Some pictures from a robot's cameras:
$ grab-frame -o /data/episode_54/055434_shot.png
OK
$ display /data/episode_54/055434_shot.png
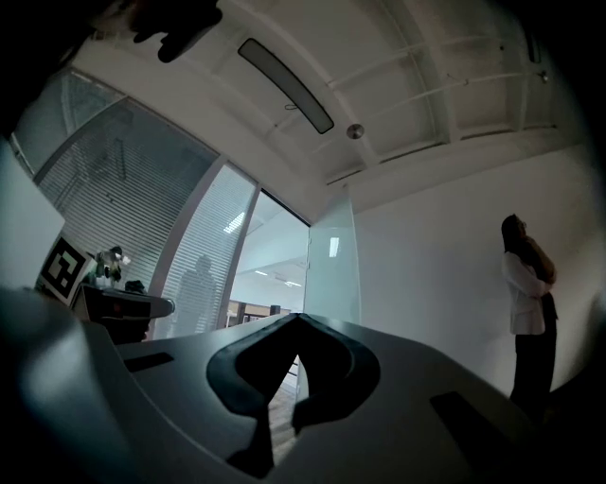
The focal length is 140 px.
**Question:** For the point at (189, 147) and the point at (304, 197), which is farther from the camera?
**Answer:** point at (304, 197)

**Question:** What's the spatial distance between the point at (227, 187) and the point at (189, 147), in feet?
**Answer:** 1.6

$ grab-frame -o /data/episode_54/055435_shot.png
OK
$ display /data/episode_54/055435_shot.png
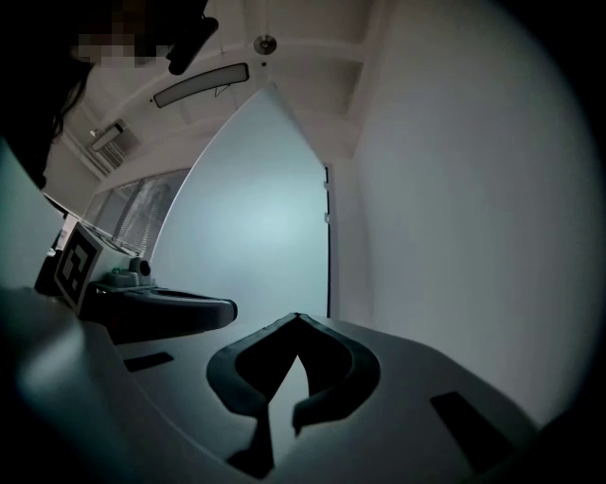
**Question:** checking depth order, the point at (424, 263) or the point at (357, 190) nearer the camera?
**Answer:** point at (424, 263)

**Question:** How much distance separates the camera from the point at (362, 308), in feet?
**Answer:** 2.8

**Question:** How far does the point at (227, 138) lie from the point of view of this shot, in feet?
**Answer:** 1.1

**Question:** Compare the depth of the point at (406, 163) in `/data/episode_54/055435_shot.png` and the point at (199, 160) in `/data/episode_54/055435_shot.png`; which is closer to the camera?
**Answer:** point at (199, 160) in `/data/episode_54/055435_shot.png`

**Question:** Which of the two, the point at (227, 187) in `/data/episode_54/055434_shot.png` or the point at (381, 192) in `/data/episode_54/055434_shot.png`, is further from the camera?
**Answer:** point at (381, 192) in `/data/episode_54/055434_shot.png`

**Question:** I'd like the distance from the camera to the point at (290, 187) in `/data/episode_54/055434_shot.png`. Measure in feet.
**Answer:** 5.9

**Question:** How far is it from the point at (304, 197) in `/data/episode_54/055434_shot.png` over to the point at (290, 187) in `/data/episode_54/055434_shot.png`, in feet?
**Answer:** 1.0

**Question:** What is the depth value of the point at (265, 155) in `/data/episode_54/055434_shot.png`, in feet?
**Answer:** 5.2

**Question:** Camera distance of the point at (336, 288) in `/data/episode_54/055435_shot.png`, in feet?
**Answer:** 3.0

